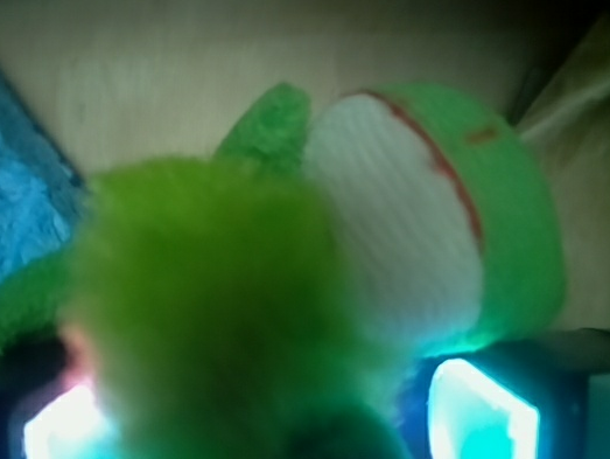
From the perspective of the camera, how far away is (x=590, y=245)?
0.08m

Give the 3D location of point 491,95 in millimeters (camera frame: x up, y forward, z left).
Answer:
(27, 78, -37)

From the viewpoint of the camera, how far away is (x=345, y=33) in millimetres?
74

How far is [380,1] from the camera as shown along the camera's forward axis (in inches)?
2.95

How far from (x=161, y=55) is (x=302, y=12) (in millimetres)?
28

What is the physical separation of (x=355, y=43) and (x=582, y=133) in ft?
0.16

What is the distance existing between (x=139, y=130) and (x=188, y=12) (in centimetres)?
2.5

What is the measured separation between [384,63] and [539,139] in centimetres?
3.4

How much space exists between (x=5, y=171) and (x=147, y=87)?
0.093 feet

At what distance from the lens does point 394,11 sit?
0.07 meters

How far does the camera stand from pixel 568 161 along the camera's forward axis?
0.08 metres

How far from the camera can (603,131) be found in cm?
7.9

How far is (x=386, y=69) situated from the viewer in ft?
0.25

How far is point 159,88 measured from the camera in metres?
0.07

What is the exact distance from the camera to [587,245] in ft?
0.25

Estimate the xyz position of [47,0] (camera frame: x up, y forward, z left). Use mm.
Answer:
(43, 64, 48)

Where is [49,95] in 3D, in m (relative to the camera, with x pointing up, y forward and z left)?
(0.024, 0.063, 0.045)
